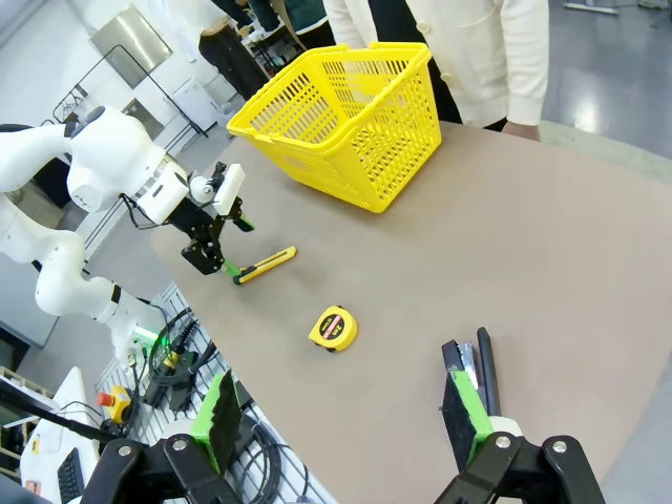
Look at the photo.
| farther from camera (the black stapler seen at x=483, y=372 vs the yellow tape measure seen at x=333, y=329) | the yellow tape measure |
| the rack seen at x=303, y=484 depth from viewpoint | 22.7 inches |
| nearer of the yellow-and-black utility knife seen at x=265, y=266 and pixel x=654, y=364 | pixel x=654, y=364 |
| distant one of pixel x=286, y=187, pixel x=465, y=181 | pixel x=286, y=187 |
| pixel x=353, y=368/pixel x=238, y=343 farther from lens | pixel x=238, y=343 |
